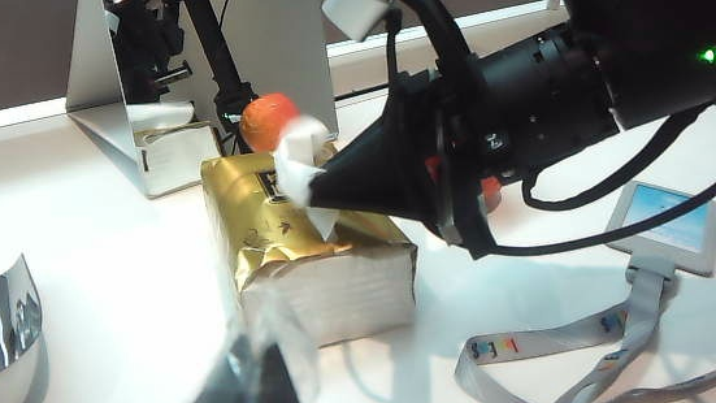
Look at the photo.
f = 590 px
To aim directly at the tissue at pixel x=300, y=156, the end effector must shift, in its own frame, down.
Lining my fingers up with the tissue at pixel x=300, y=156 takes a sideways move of 0.2 cm to the right.
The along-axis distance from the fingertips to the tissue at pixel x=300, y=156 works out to 19.4 cm.
